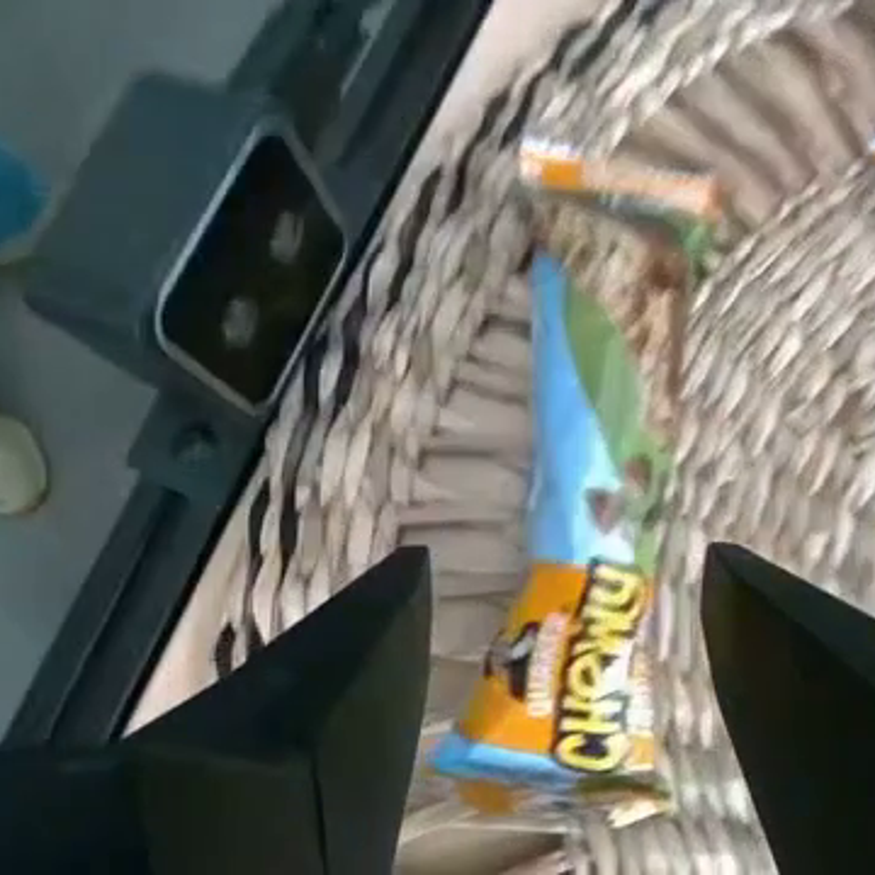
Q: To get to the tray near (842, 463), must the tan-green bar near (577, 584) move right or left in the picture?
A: right
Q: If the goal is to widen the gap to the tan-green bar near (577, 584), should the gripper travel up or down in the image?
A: up
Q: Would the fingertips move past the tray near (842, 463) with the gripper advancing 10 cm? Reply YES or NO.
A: YES
